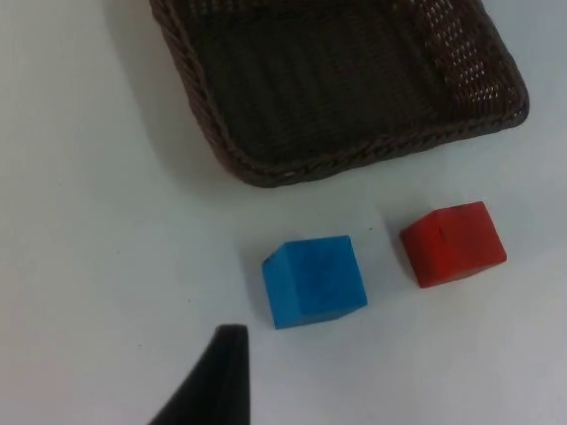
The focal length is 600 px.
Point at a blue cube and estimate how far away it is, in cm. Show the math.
Location: (314, 282)
Edge pixels: (267, 291), (359, 269)
Size in pixels = √((359 − 267)² + (291 − 269)²) = 95 px
True size ≈ 6.6 cm
Depth = focal length × true size ÷ size in pixels = 600 × 6.6 ÷ 95 = 41.7 cm
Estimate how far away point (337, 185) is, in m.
0.485
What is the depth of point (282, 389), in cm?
40.4
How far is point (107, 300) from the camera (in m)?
0.389
